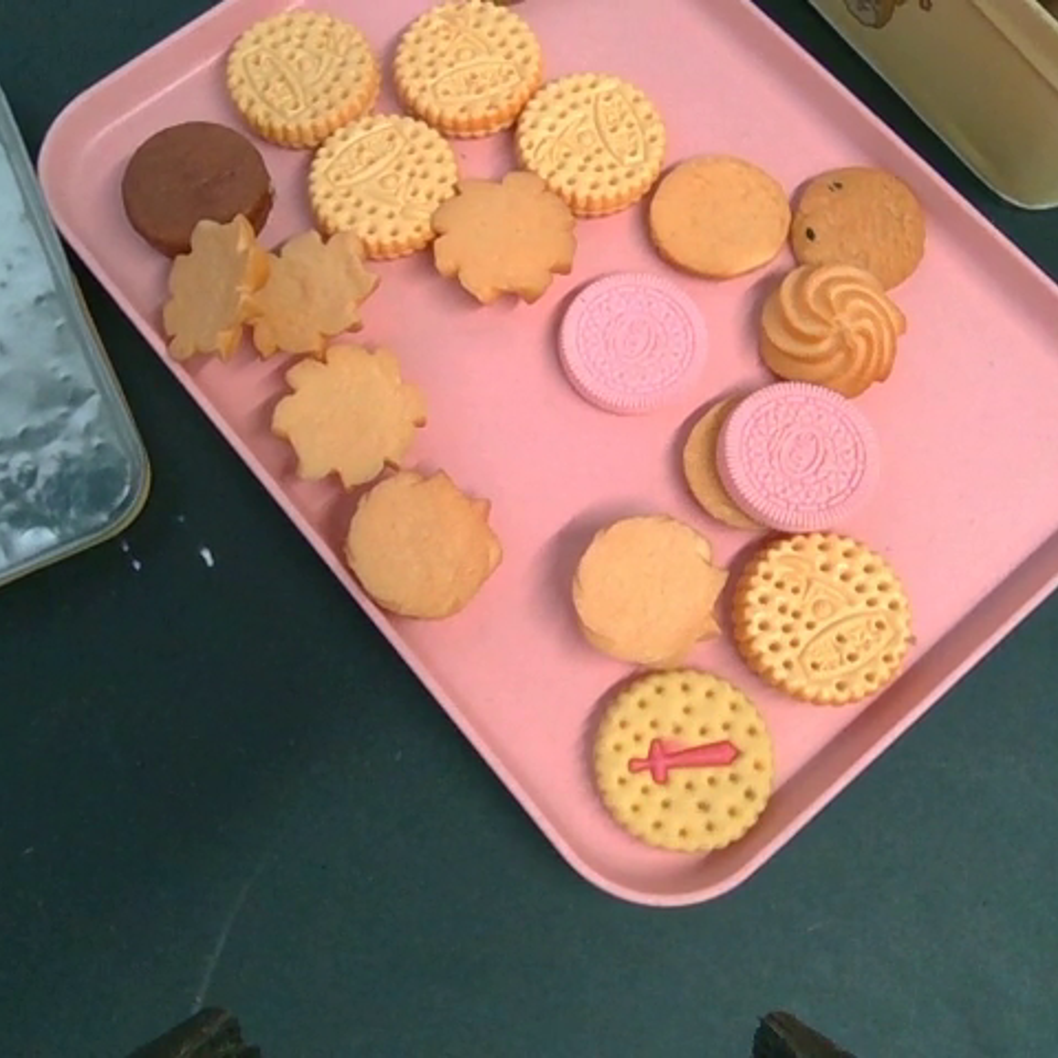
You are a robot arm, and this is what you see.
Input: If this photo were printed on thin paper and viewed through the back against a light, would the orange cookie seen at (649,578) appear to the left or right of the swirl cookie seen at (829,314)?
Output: right
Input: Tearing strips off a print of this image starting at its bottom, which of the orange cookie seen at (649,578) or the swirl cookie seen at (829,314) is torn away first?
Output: the orange cookie
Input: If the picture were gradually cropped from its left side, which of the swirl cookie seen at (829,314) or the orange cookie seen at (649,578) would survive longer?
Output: the swirl cookie
